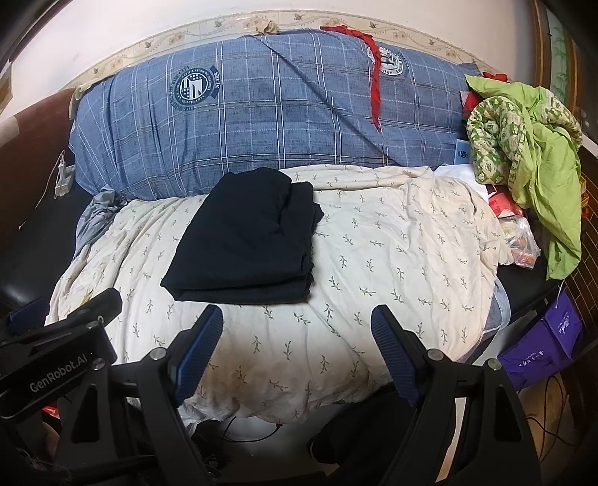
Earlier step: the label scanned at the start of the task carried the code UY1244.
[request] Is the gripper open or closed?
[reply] The gripper is open.
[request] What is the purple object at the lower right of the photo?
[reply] It appears to be a purple bag.
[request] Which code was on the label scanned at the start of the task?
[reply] The label scanned at the start of the task carried the code UY1244.
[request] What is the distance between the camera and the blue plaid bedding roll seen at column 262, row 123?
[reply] 59.2 cm
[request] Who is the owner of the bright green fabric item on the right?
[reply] The photo cannot show that.
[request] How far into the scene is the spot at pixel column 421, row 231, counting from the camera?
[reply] 44.5 cm
